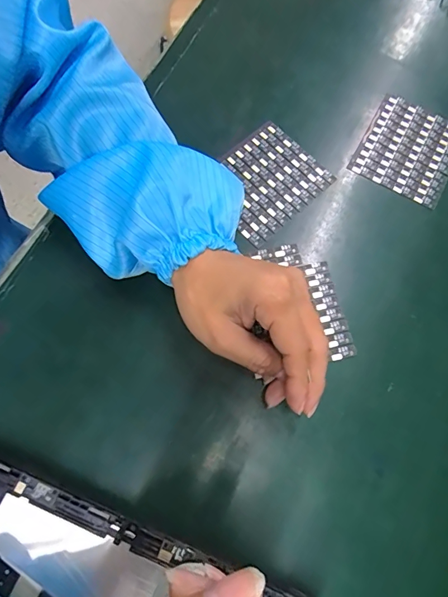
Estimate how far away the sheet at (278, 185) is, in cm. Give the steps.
Opposite edges: (238, 231), (317, 162)
Real size ≈ 9.0 cm
Size in the image = √((317 − 238)² + (231 − 162)²) = 105 px
Focal length ≈ 390 px
Depth = focal length × real size ÷ size in the image = 390 × 9.0 ÷ 105 = 33.4 cm
